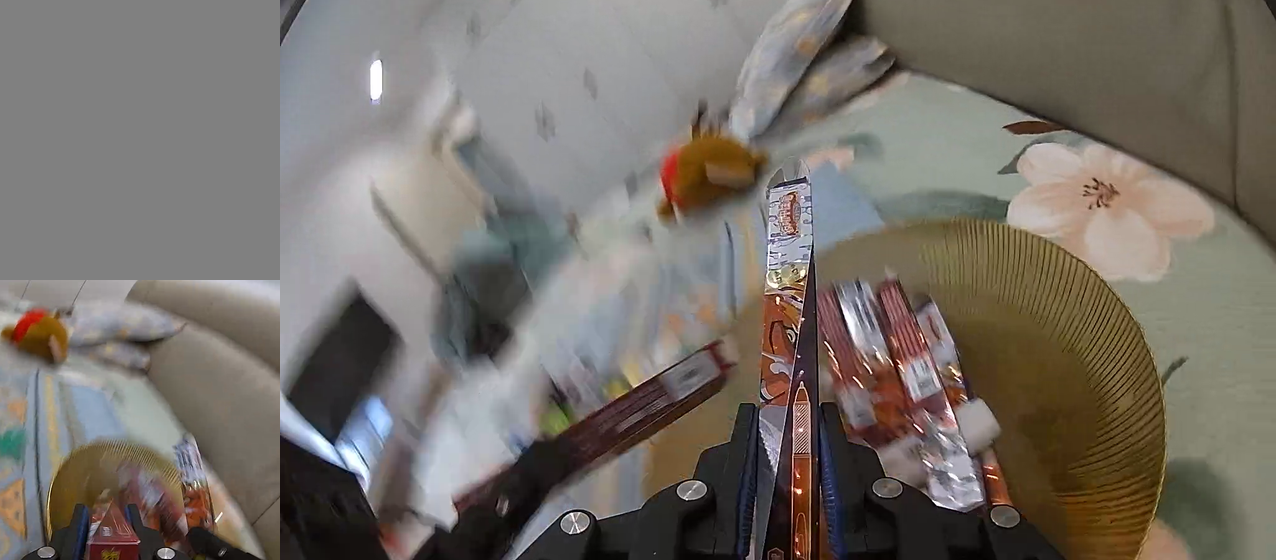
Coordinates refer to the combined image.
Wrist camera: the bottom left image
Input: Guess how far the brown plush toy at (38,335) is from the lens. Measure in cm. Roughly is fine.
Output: around 51 centimetres
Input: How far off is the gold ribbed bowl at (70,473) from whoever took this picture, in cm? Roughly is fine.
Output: around 22 centimetres
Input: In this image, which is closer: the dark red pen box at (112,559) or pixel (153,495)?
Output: the dark red pen box at (112,559)
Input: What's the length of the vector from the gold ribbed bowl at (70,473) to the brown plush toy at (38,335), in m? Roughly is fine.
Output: around 0.45 metres
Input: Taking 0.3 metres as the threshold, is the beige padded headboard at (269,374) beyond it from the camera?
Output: yep
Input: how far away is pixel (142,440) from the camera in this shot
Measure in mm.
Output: around 510 millimetres
